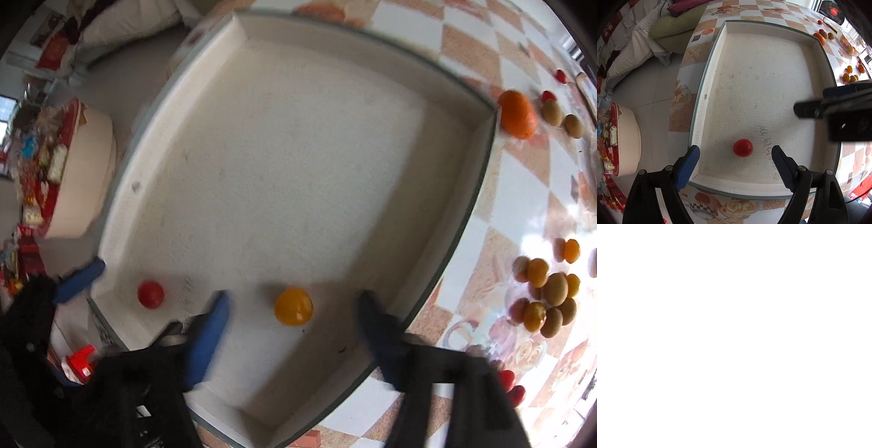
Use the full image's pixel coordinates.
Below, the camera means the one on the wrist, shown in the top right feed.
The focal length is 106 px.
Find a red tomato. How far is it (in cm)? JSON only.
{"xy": [742, 148], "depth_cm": 12.7}
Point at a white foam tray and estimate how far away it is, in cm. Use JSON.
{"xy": [707, 89], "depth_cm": 14.4}
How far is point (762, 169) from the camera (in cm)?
13.0
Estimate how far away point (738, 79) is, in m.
0.158
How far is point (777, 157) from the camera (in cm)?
9.7
